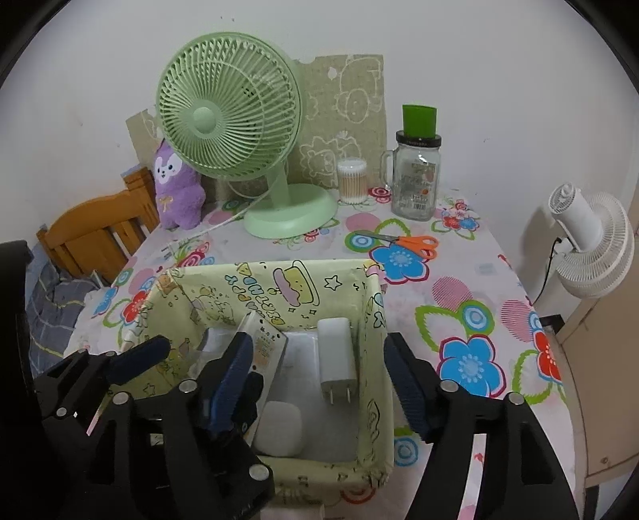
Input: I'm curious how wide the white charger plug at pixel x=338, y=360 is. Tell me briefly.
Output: Around 27 millimeters across.
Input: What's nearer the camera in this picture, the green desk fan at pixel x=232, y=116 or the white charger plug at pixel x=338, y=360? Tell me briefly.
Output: the white charger plug
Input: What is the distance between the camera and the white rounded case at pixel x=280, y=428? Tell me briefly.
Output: Depth: 161 millimeters.
